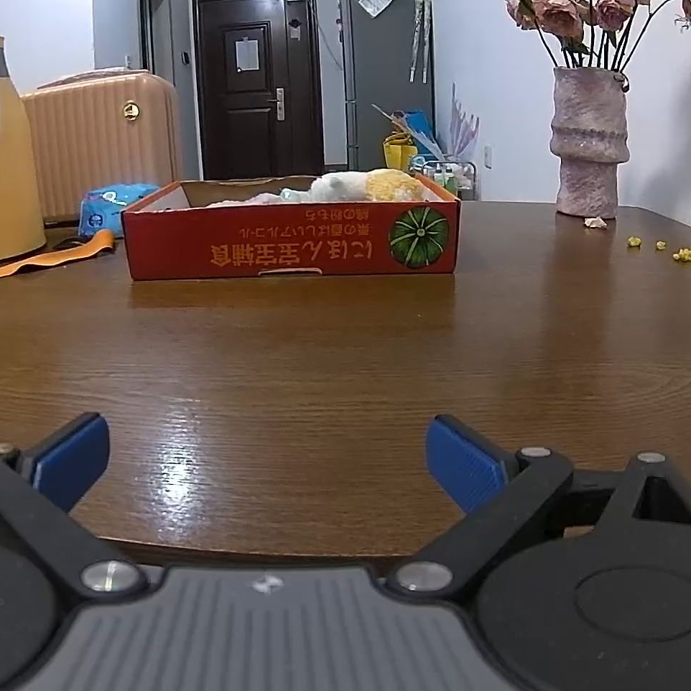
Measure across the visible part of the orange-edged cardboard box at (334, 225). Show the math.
Real span: about 32.4 cm
Endpoints: (124, 230), (459, 223)
Span in pixels = sqrt((459 - 124)^2 + (230 - 223)^2) = 335 px
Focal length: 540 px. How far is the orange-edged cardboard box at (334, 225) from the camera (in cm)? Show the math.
Distance from the camera = focal length * real span / span in pixels = 540 * 32.4 / 335 = 52.2 cm
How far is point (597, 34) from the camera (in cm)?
67.6
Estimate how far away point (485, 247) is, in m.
0.59
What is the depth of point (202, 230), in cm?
50.6
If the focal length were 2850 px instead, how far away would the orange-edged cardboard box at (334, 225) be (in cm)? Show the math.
Distance from the camera = focal length * real span / span in pixels = 2850 * 32.4 / 335 = 275.6 cm
